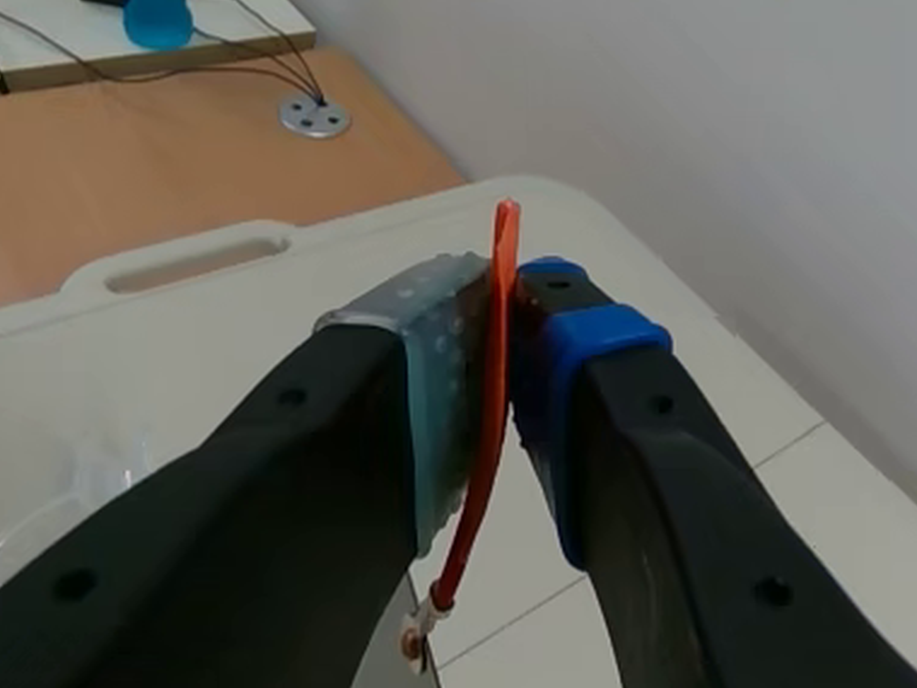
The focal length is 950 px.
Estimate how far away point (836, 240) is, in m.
0.71
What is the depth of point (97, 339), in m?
0.47
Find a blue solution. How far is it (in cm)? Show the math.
Location: (160, 22)
Edges: (126, 6), (187, 6)
Span in pixels = 187 − 126 = 61 px
Physical span ≈ 6.0 cm
Distance = focal length × physical span / span in pixels = 950 × 6.0 / 61 = 93.4 cm
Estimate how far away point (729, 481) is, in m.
0.08
